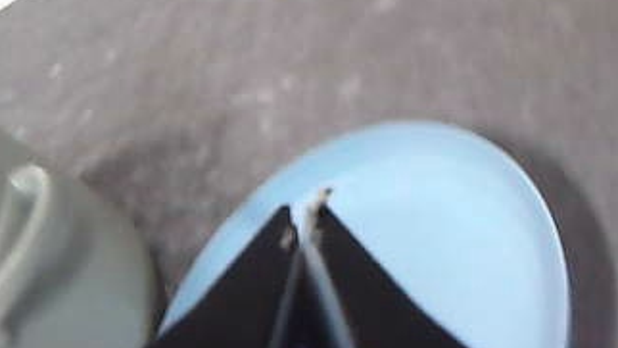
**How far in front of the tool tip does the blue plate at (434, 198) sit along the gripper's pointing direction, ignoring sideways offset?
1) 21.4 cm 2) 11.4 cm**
1

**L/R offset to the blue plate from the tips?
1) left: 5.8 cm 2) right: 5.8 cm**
2

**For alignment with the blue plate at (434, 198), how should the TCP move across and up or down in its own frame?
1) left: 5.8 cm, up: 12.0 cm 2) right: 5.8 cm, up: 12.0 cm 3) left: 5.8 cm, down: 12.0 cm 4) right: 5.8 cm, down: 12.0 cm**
4

